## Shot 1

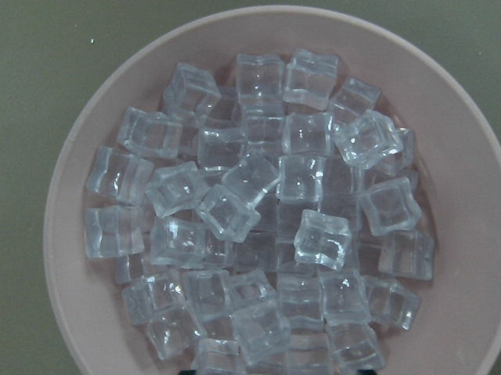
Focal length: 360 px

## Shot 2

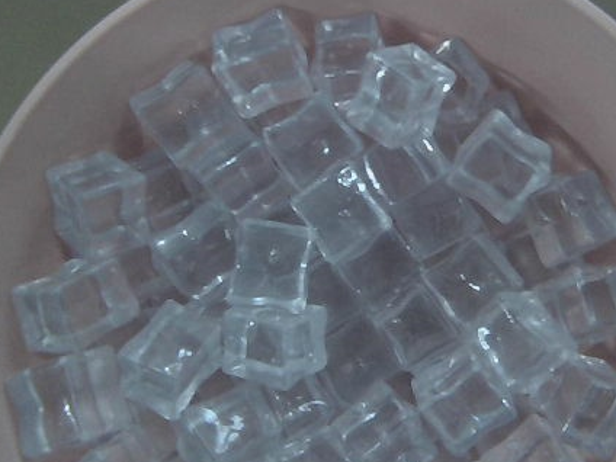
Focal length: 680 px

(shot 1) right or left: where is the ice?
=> Left
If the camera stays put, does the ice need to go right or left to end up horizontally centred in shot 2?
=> Left
